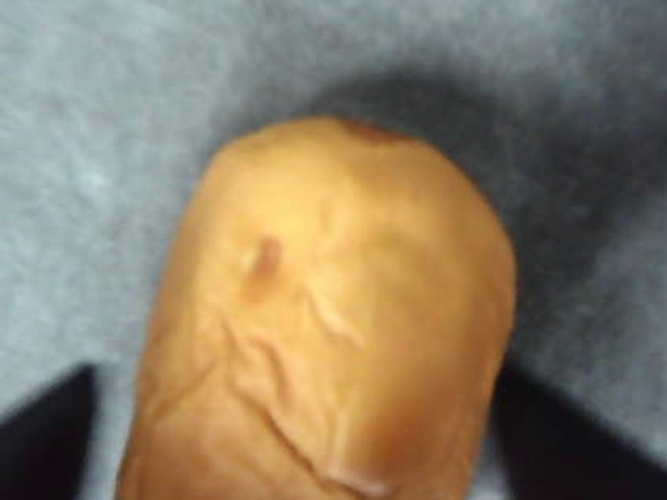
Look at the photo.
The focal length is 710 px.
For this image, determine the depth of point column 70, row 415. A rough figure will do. Somewhere near 11 centimetres.
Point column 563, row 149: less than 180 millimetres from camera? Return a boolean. true
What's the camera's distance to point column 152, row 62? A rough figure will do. Point column 152, row 62 sits about 12 centimetres away.
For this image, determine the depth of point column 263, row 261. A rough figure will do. 8 centimetres or so.
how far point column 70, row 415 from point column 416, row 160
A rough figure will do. Approximately 6 centimetres.
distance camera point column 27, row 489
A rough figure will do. About 8 centimetres from the camera.
